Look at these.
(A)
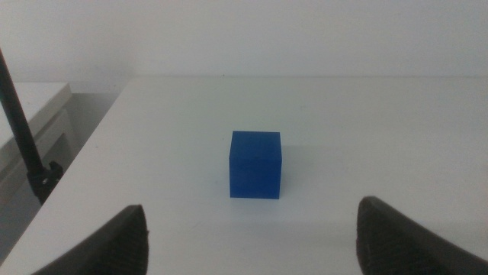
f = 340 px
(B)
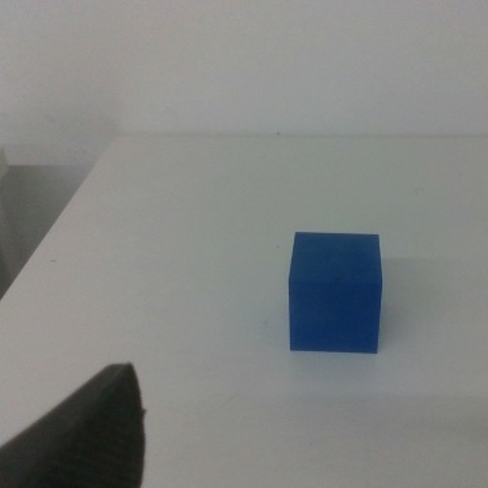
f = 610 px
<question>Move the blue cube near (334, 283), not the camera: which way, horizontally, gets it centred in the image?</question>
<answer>left</answer>
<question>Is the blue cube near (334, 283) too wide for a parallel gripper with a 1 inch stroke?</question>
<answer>yes</answer>
